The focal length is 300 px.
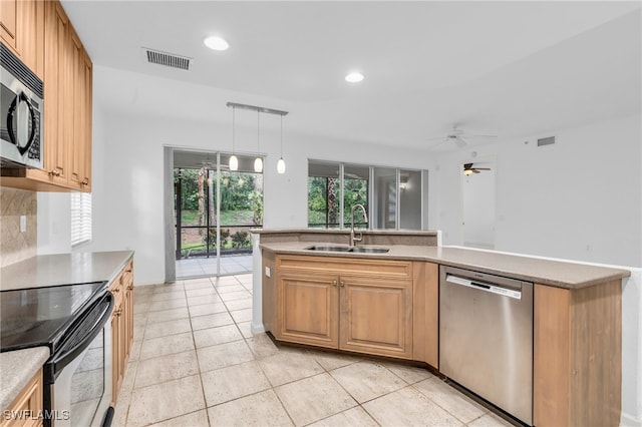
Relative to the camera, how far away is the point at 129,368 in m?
2.40

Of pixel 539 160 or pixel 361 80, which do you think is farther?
pixel 539 160

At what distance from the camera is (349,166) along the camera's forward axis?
24.0 feet

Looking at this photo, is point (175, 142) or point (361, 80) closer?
point (361, 80)

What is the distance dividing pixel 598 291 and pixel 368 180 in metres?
6.06

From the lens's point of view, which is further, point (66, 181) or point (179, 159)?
point (179, 159)

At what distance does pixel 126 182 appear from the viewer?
4941 mm

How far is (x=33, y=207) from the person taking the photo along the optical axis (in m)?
2.39

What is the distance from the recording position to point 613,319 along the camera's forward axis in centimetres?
172

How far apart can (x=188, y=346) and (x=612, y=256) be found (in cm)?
687

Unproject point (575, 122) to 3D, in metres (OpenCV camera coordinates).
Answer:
(4.62, -1.65, 5.50)

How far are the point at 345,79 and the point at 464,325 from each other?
8.17ft

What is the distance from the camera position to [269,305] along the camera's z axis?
2.94m

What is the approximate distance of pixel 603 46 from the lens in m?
2.87

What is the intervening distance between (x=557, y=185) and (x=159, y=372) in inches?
287

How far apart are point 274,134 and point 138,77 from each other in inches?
113

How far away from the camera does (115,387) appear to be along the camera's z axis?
6.07 ft

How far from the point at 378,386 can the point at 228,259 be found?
558 cm

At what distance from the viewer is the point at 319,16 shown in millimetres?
2109

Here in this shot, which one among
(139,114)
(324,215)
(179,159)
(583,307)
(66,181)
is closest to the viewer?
(583,307)

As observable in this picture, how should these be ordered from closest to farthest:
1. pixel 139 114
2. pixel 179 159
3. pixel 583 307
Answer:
pixel 583 307 → pixel 139 114 → pixel 179 159

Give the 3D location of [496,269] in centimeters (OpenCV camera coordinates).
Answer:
(106, 34, 184)

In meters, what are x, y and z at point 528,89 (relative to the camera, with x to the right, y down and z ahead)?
(2.69, -1.61, 3.93)
